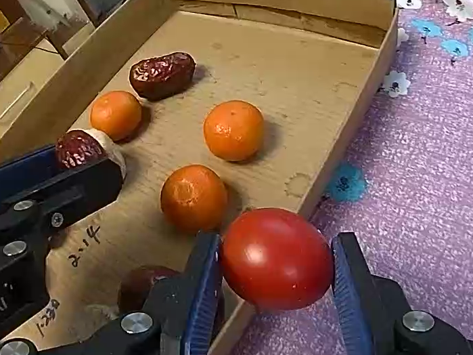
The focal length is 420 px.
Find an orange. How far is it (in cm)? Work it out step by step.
Location: (234, 123)
Edges: (233, 100), (233, 160)
Apparent size = 160 - 100 = 60 px
True size ≈ 3.2 cm
Depth = focal length × true size / apparent size = 420 × 3.2 / 60 = 22.4 cm
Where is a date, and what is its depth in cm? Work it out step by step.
Location: (162, 77)
Edges: (131, 84), (194, 69)
Apparent size = √((194 - 131)² + (84 - 69)²) = 65 px
True size ≈ 4.3 cm
Depth = focal length × true size / apparent size = 420 × 4.3 / 65 = 27.8 cm
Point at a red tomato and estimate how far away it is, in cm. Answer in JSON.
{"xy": [275, 257], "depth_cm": 10.5}
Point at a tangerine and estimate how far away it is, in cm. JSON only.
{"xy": [118, 111], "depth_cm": 24.4}
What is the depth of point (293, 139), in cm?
23.0
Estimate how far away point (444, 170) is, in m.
0.196
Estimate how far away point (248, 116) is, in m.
0.217
